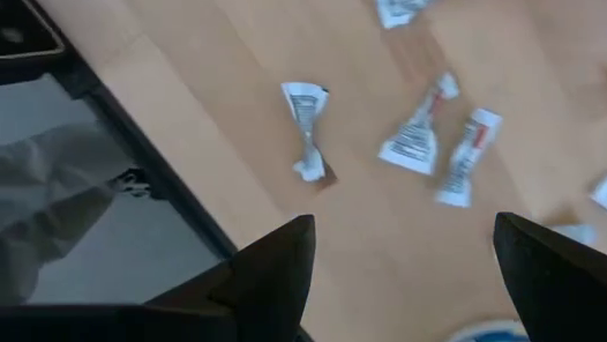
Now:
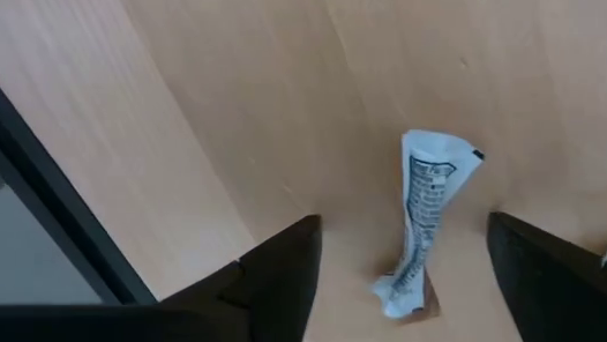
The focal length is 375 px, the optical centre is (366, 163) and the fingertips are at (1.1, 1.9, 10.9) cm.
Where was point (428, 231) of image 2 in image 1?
[307, 127]
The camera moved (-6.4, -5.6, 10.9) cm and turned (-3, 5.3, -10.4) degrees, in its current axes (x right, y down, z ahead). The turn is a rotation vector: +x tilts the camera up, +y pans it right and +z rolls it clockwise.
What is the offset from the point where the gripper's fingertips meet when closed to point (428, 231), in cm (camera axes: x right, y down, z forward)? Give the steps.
In image 1: (307, 127)
Lens distortion: small
With the camera's turn undone = (307, 127) rotated by (3, -5.3, 10.4) degrees = (280, 93)
Shift in x = 280 − 428 = -148 px
Pixels from centre = 280 − 366 = -86 px
Depth = (focal length × move right − pixels from centre × move ahead) ÷ shift = (375 × (-6.4) − (-86) × 10.9) ÷ (-148) = (-2400 − (-937.4)) ÷ (-148) = -1462.6 ÷ (-148) = 9.9 cm
Right of the camera = (x − centre x) × depth ÷ focal length = (428 − 366) × 9.9 ÷ 375 = 1.6 cm
Down from the camera = (y − centre y) × depth ÷ focal length = (231 − 163) × 9.9 ÷ 375 = 1.8 cm
Offset = (right, down, depth) − fingertips = (1.6, 1.8, 9.9) − (1.1, 1.9, 10.9) = (0.5, -0.1, -1.0) cm
Between the fingers? yes
